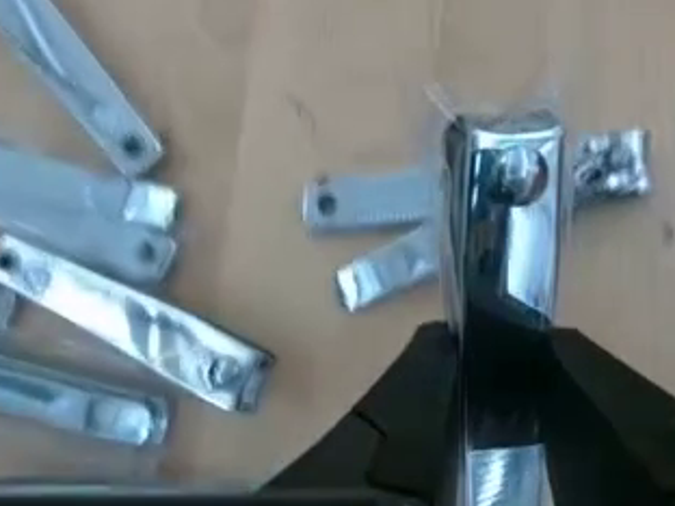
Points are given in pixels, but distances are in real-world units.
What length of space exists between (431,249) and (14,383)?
0.102 meters

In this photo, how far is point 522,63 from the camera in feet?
0.507

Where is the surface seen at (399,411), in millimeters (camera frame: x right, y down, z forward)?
(7, 17, 74)

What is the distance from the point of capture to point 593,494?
0.073 meters

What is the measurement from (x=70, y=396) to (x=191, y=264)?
0.040 metres

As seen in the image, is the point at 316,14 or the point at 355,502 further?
the point at 316,14

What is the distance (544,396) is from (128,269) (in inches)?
4.28

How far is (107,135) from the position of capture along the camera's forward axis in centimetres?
17.3

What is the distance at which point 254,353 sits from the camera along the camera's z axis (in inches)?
6.32

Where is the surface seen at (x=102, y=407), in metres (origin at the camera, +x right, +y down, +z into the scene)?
(-0.053, 0.035, 0.168)

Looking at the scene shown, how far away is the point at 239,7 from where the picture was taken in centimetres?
17.2

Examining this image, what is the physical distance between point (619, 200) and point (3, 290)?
5.70 inches

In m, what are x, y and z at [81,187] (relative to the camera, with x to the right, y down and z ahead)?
(-0.059, -0.016, 0.171)

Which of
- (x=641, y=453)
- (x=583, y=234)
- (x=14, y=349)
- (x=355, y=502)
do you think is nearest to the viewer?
(x=355, y=502)

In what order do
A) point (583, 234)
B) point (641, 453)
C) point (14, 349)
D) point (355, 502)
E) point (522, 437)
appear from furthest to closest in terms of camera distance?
point (14, 349), point (583, 234), point (522, 437), point (641, 453), point (355, 502)

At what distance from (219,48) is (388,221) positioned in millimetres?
60

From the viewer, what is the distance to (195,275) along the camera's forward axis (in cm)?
17.0

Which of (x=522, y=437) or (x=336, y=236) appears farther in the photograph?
(x=336, y=236)

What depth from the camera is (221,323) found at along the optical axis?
0.168m

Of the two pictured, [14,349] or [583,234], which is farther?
[14,349]

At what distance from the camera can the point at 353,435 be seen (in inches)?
2.73

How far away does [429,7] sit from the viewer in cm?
16.1

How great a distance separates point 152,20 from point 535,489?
0.142 metres
